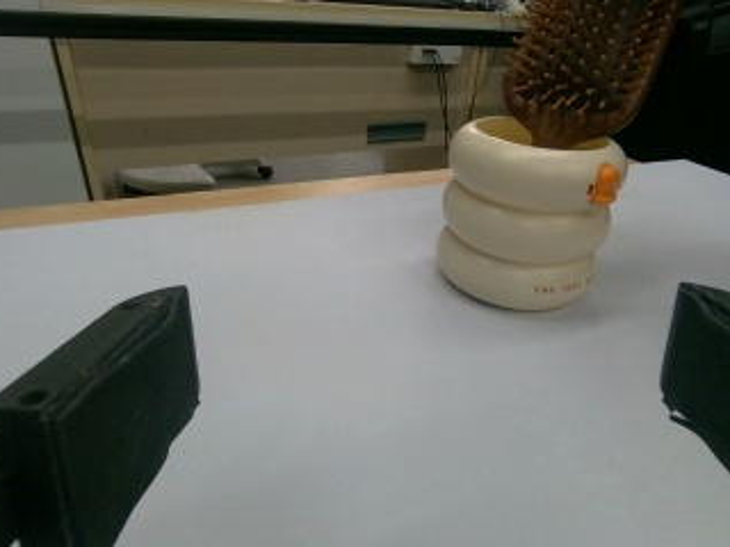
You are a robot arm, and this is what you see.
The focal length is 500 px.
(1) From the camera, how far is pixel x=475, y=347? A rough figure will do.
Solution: 27 cm
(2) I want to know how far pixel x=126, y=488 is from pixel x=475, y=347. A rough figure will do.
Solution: 22 cm
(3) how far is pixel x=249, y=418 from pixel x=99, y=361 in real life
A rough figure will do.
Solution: 16 cm
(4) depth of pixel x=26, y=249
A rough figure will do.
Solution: 34 cm
